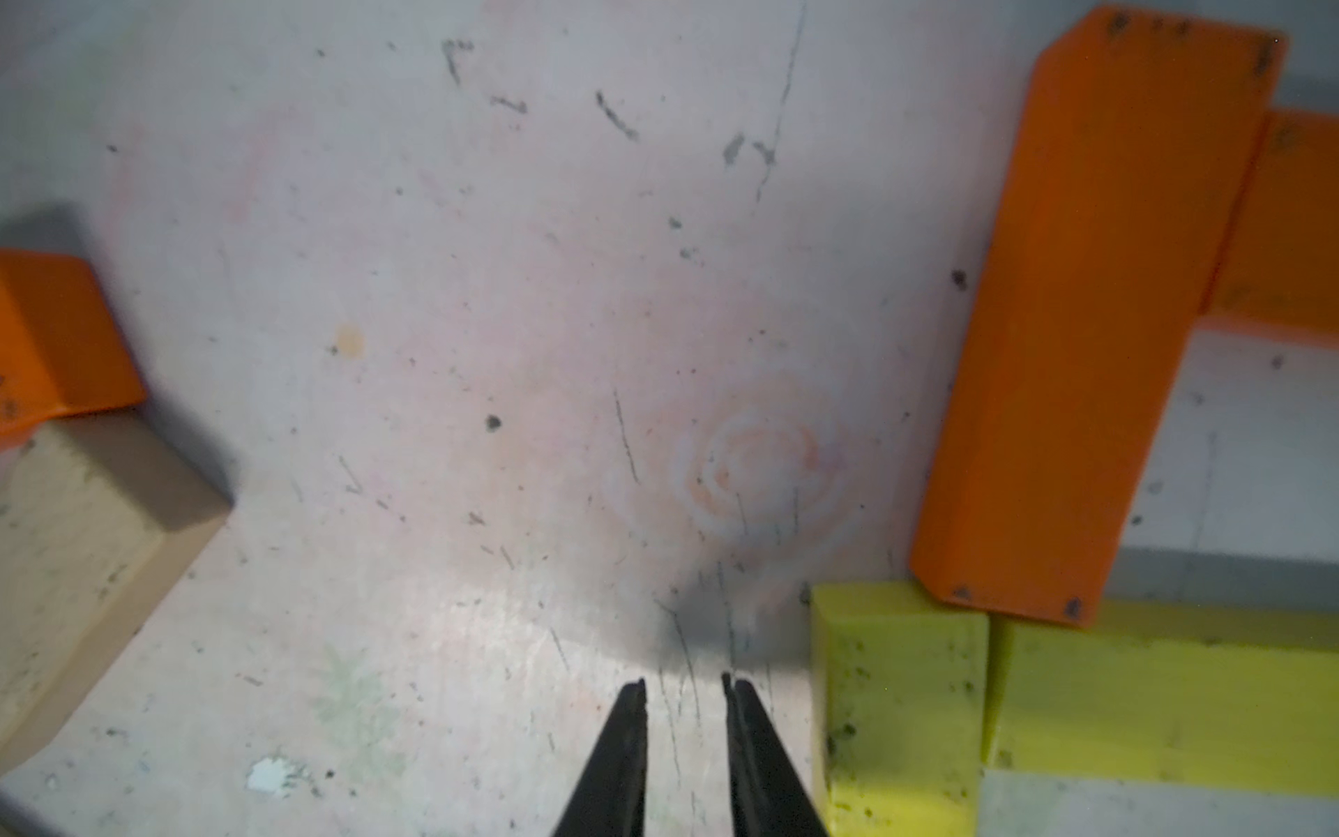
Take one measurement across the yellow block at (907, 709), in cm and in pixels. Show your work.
Actual size ≈ 3.0 cm
Edges: (823, 709), (983, 709)
Size in the image = 983 - 823 = 160 px
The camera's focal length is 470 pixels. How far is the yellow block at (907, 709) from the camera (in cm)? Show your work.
Distance = focal length × actual size / size in the image = 470 × 3.0 / 160 = 8.8 cm
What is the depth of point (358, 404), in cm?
10.1
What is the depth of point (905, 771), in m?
0.09
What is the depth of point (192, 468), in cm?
10.5
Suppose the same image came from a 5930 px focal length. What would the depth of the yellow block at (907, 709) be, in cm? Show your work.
Distance = focal length × actual size / size in the image = 5930 × 3.0 / 160 = 111.2 cm
